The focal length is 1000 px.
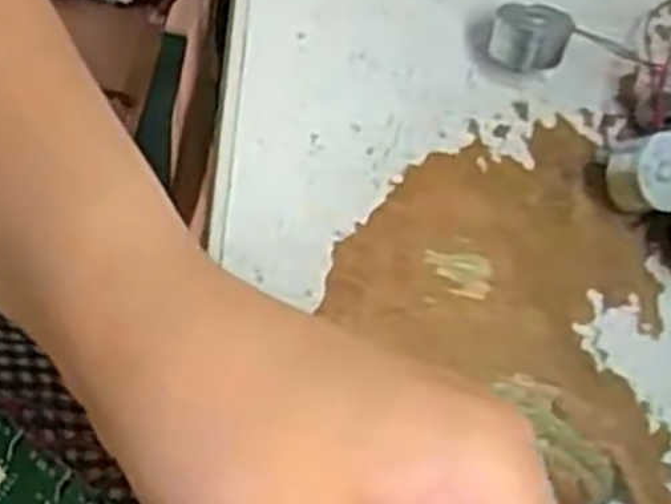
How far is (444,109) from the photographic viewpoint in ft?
1.135

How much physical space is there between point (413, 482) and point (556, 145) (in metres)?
0.186

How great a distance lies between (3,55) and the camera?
0.829 ft

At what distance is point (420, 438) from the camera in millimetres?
190

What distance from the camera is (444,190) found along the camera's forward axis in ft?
1.095

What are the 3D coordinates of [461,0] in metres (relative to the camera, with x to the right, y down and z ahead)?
(0.039, -0.083, 0.367)

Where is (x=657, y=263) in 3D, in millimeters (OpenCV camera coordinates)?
(95, 6, 337)

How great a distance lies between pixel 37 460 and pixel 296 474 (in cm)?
10.9

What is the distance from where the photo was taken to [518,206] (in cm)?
33.7

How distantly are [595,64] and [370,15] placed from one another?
7.4cm

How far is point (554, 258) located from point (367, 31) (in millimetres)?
96

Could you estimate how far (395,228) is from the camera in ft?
1.061

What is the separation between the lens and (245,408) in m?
0.186

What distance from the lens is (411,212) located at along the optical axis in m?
0.328

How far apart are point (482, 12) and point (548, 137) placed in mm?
49

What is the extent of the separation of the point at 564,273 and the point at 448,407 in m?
0.145

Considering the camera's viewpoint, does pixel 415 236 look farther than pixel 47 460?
Yes

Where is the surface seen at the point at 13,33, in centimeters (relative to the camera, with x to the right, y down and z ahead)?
(-8.4, -5.7, 25.7)

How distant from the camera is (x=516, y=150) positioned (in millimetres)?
346
